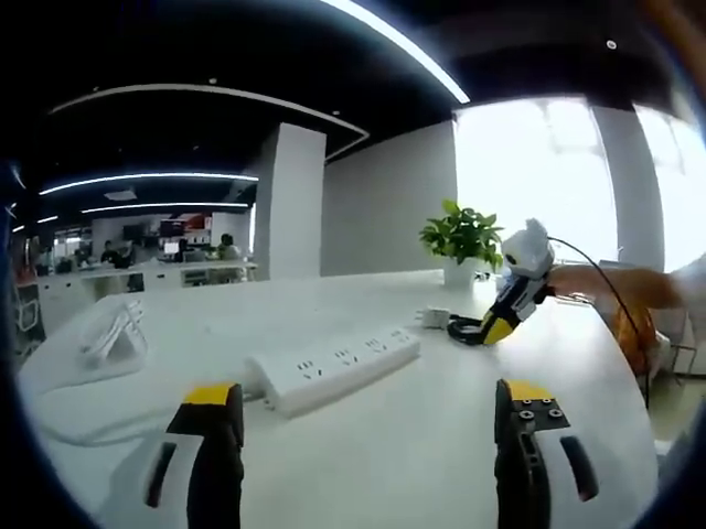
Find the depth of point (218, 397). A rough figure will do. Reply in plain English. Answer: Close to 8 cm.
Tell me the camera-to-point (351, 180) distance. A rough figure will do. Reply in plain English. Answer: Close to 313 cm.
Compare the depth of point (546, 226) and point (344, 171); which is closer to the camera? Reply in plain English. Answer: I'd say point (546, 226).
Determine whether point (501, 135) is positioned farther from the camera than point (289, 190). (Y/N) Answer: N
